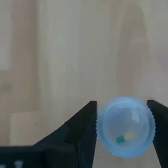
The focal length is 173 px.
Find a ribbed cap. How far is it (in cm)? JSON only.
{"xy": [103, 125], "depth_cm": 8.9}
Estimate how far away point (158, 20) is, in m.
0.171
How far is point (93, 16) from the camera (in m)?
0.163
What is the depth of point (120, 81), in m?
0.155
